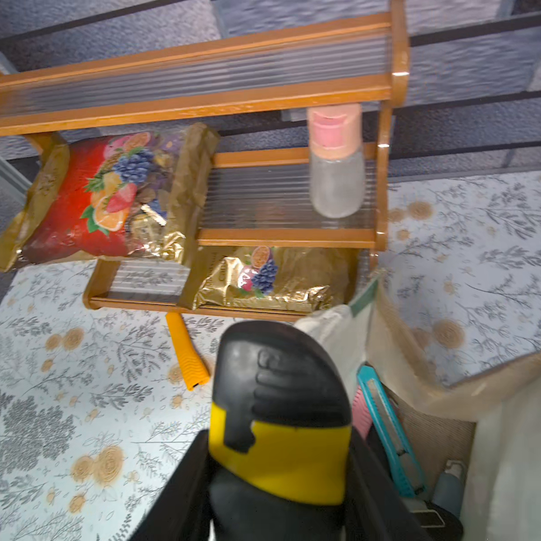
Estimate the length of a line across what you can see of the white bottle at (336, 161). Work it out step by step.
Real span ≈ 5.5 cm
Edge pixels: (309, 162), (364, 160)
Apparent span = √((364 − 309)² + (162 − 160)²) = 55 px
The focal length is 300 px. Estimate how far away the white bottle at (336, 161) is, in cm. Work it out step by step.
Distance from the camera = focal length × real span ÷ apparent span = 300 × 5.5 ÷ 55 = 30.0 cm
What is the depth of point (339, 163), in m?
0.301
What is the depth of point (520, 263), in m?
0.449
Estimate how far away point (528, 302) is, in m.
0.422
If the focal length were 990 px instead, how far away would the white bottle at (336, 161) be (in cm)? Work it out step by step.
Distance from the camera = focal length × real span ÷ apparent span = 990 × 5.5 ÷ 55 = 99.0 cm
